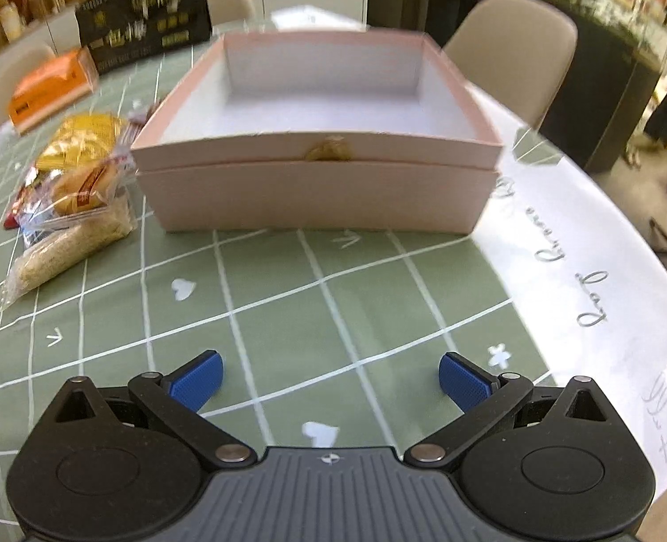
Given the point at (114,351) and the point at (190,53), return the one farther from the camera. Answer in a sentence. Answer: I'd go with the point at (190,53).
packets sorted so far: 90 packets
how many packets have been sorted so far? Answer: 90 packets
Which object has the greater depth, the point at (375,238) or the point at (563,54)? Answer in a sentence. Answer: That would be the point at (563,54).
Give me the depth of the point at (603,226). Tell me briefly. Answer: 184 mm from the camera.
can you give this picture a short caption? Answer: open pink box on a green checked tablecloth
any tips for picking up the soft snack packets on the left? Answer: grip them gently so whatever's inside doesn't get crushed.
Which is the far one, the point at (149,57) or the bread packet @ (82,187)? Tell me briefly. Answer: the point at (149,57)
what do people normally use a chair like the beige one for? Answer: it's for sitting on, usually at a table.
